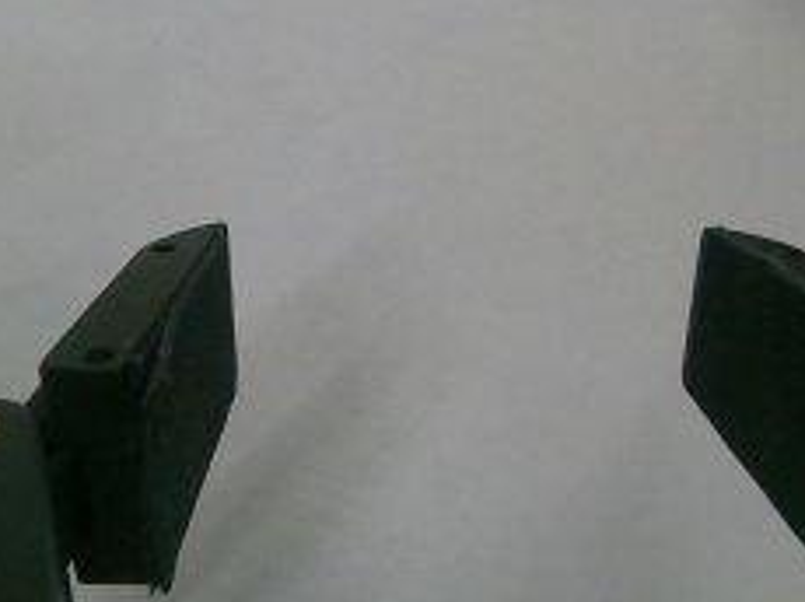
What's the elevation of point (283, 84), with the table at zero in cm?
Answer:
0.0
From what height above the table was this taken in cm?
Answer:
14.5
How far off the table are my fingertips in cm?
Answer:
5.1
